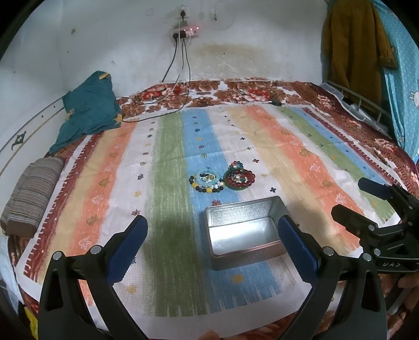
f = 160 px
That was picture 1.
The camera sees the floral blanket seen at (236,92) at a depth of 900 millimetres.
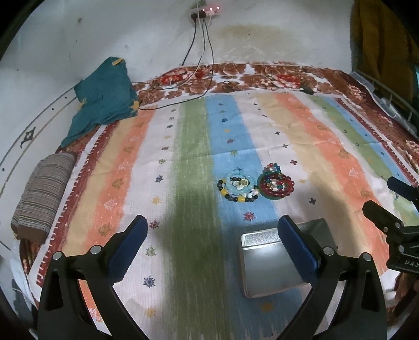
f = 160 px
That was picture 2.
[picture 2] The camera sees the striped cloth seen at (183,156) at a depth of 416 millimetres.
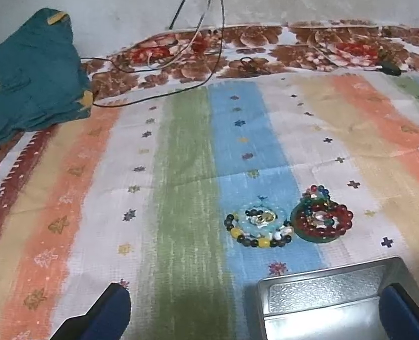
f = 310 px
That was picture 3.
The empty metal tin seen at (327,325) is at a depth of 254 millimetres.
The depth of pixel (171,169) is 510 millimetres.
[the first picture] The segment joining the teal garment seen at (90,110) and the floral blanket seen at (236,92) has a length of 864 millimetres.
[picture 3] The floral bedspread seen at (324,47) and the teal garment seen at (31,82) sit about 902 millimetres from each other.
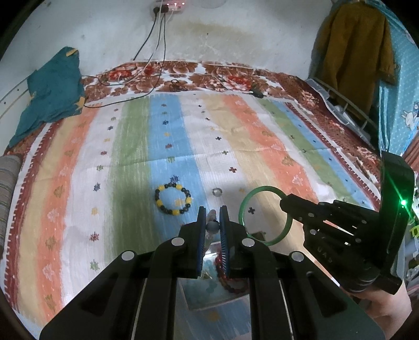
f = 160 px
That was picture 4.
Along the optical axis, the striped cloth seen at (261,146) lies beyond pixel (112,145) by 92 millimetres.
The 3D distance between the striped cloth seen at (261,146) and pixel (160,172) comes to 307 millimetres.
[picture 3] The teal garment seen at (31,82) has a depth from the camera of 777 millimetres.
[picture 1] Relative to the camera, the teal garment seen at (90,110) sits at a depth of 642 millimetres.
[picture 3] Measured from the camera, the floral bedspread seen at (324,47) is 885 millimetres away.
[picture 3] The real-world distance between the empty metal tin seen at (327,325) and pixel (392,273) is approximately 82 millimetres.
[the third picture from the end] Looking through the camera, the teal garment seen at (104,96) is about 622 millimetres away.
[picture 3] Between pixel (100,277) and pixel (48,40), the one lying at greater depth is pixel (48,40).
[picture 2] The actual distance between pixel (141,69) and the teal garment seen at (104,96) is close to 339 millimetres.
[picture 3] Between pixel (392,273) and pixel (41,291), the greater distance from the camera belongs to pixel (41,291).
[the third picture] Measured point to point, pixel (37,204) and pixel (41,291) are 199 millimetres apart.
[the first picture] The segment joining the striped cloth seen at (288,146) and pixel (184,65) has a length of 844 millimetres.
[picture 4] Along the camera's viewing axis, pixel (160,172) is 359 millimetres out.
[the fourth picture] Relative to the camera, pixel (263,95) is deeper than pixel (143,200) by 495 millimetres.
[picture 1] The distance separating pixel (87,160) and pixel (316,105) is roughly 1339 millimetres.
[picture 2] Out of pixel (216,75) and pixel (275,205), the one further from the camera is pixel (216,75).
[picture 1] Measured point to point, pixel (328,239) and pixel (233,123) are 534 millimetres apart.
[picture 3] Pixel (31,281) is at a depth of 351 millimetres.
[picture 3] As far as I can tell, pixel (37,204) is 489 millimetres from the camera.
